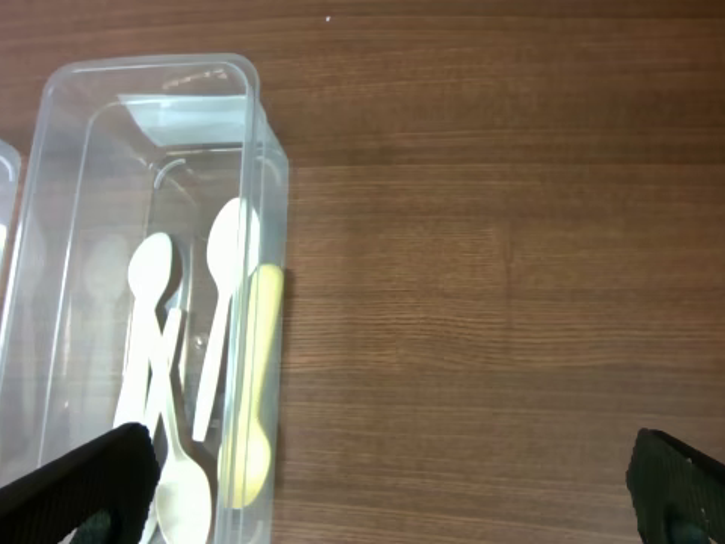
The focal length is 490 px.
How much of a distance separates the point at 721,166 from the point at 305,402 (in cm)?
33.5

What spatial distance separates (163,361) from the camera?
0.352m

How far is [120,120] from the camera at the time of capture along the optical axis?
34.2 cm

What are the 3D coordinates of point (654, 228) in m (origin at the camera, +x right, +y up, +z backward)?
(0.203, 0.030, -0.327)

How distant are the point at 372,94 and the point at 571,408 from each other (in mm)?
269

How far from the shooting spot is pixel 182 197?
0.383m

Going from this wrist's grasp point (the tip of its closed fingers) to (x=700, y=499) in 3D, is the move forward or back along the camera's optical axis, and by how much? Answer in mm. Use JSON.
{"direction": "back", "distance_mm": 24}

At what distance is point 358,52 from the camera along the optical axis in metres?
0.390

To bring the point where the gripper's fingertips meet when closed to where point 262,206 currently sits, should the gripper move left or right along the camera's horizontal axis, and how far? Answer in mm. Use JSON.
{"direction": "left", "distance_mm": 70}

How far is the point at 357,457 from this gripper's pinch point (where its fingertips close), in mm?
246

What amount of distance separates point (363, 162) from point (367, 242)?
2.46 inches

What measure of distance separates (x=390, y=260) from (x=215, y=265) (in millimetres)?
126

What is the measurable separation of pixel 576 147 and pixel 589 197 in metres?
0.039

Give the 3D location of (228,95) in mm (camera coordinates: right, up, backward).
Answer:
(-85, 113, -319)

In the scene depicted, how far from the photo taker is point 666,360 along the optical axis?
0.308 meters

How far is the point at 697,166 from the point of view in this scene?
1.089 feet

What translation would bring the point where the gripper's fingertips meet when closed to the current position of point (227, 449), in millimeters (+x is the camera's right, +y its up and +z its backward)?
(-88, -74, -211)

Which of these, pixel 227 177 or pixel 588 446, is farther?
pixel 227 177

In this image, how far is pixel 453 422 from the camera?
1.049ft

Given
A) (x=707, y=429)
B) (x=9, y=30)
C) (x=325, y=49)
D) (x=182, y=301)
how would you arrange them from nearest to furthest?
(x=707, y=429) < (x=182, y=301) < (x=325, y=49) < (x=9, y=30)

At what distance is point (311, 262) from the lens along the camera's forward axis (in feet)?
1.171

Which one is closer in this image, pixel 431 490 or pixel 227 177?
pixel 431 490

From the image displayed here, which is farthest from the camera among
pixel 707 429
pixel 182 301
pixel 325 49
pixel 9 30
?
pixel 9 30

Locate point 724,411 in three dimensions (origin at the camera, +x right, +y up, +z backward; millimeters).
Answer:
(231, -89, -297)

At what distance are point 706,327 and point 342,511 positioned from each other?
0.268m

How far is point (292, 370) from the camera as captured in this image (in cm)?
34.2
